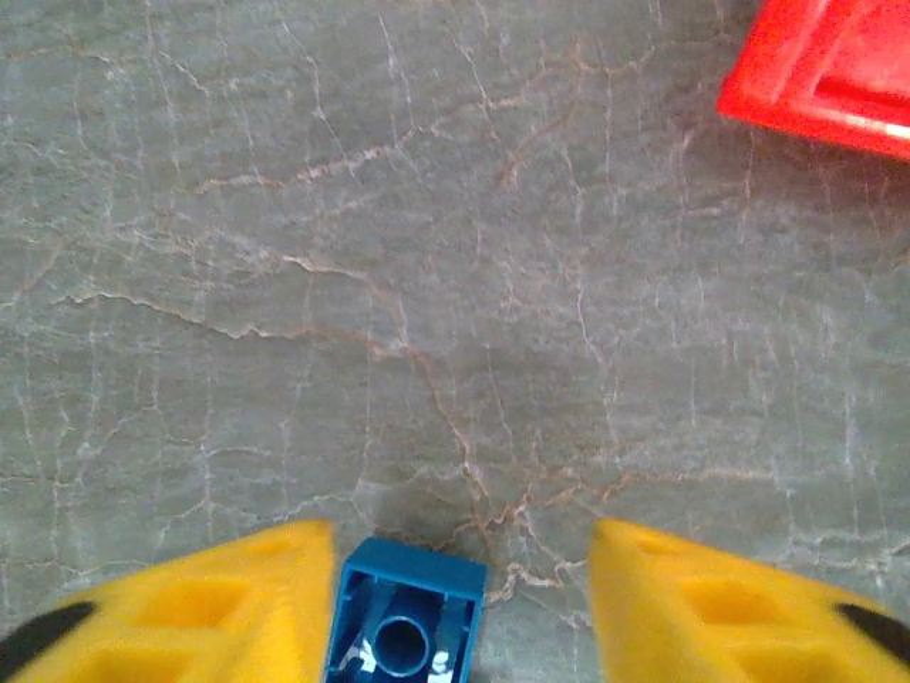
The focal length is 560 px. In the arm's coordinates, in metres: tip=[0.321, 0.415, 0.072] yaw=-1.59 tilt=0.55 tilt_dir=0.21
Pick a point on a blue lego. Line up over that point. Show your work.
Blue lego: at (408, 605)
Going straight down, the gripper lands at: (490, 489)
Offset right in the image ~ -0.017 m
Offset up in the image ~ -0.022 m
Image right, in the arm's axes = (cos(yaw), sin(yaw)) = (cos(-1.59), sin(-1.59)) = (-0.019, -1.000)
Image up, in the arm's axes = (-sin(yaw), cos(yaw)) = (1.000, -0.019)
Move = offset right * image right + offset up * image up = -0.017 * (-0.019, -1.000) + (-0.022) * (1.000, -0.019) = (-0.022, 0.017) m
Goal = tip + move = (0.321, 0.415) + (-0.022, 0.017) = (0.299, 0.432) m
Length of the move = sqrt((-0.022)**2 + 0.017**2) = 0.028 m
Already lined up (within 0.02 m)? 0.028 >= 0.02, so no
